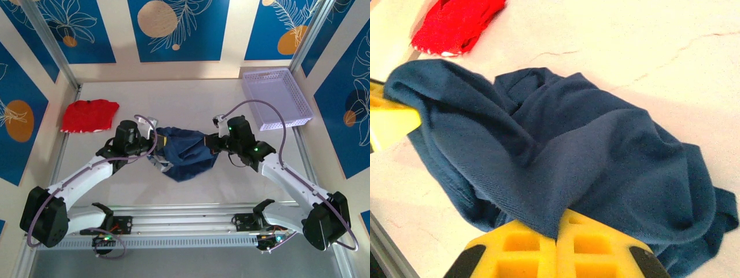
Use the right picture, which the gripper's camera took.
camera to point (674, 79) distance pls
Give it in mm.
284 millimetres.
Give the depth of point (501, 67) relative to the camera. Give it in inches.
17.3 inches.
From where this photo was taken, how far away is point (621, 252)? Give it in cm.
6.1 centimetres.
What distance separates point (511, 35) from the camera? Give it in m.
0.465 metres.
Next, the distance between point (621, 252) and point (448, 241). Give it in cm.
34.9 centimetres.
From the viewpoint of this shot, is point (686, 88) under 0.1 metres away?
No.
